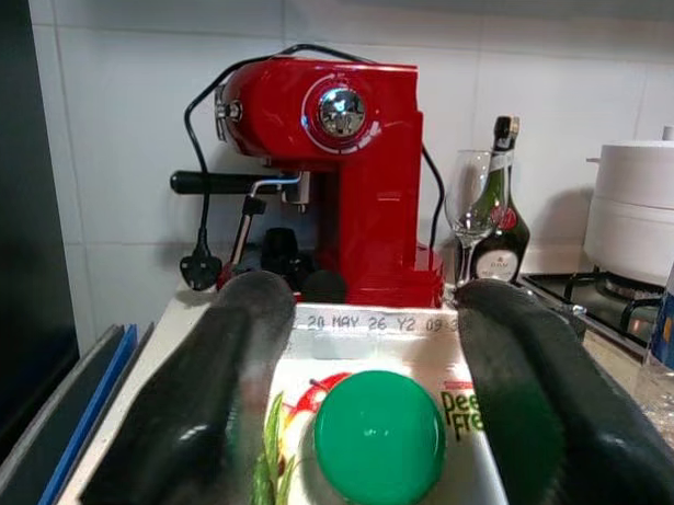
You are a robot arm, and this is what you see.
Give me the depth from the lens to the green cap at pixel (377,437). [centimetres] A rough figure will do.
9 cm, roughly.
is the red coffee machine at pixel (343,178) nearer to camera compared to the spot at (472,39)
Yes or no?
Yes.
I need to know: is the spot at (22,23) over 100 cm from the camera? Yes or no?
No.
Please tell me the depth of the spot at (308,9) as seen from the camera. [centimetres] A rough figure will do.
About 58 cm.
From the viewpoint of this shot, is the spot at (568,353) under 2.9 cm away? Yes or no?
No.
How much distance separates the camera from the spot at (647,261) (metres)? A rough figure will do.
Its depth is about 0.54 m.
